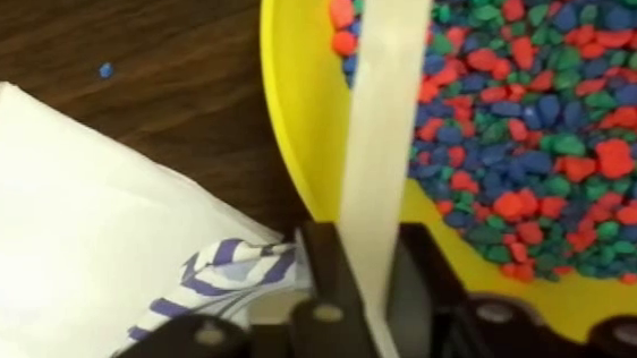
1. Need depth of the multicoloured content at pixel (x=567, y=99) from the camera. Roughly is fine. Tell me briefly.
25 cm, roughly.
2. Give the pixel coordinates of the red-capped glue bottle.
This image doesn't seem to have a red-capped glue bottle in it.
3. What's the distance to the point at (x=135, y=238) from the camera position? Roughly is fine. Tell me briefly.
Depth: 30 cm.
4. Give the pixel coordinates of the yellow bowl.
(x=298, y=42)
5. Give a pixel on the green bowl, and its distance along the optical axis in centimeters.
I don't see a green bowl.
